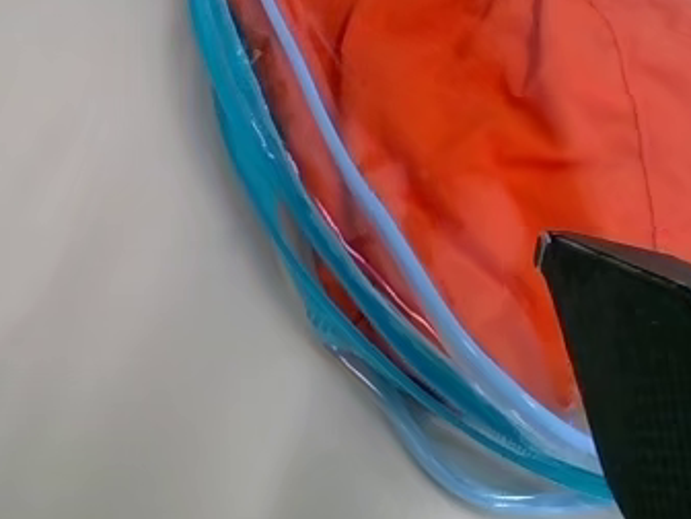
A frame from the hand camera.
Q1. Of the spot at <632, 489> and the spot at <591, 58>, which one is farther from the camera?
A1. the spot at <591, 58>

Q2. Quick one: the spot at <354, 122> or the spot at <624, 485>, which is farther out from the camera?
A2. the spot at <354, 122>

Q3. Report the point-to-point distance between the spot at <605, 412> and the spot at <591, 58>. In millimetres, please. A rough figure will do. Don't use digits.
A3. one hundred sixty-eight millimetres

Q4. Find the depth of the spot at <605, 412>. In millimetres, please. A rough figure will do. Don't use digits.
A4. ninety-four millimetres

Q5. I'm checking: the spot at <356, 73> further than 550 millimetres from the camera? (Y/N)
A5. N

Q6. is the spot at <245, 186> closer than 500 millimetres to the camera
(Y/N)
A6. Y

